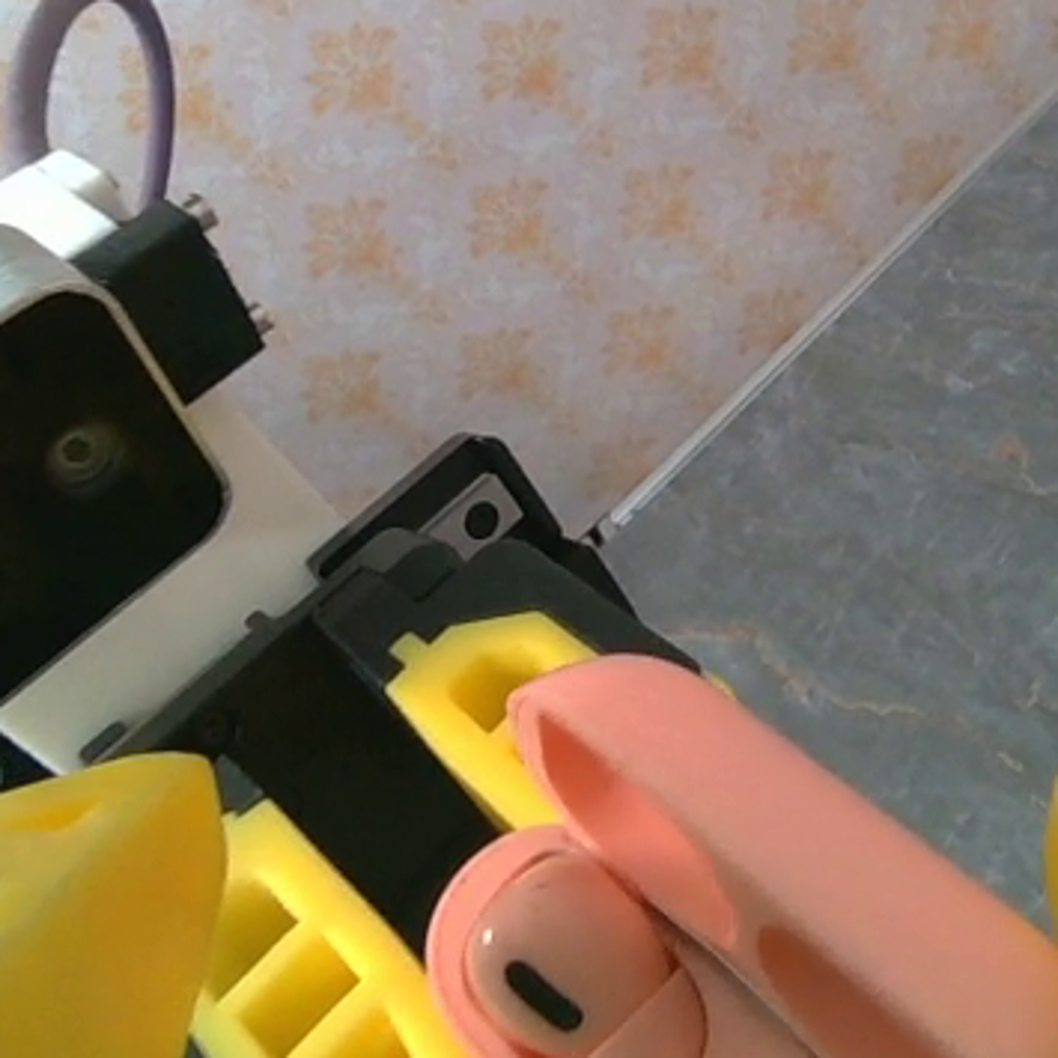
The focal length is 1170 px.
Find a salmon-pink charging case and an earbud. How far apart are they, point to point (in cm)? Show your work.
Salmon-pink charging case: pixel (844, 961), depth ~ 7.7 cm
Earbud: pixel (567, 958), depth ~ 9.7 cm
Gap across the image ~ 2.2 cm
Depth gap = 9.7 - 7.7 = 2.0 cm
Total distance = sqrt(gap across the image**2 + depth gap**2) = sqrt(2.2**2 + 2.0**2) = 3.0 cm
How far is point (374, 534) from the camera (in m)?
0.175
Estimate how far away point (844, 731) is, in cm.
51.4
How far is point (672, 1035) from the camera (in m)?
0.096
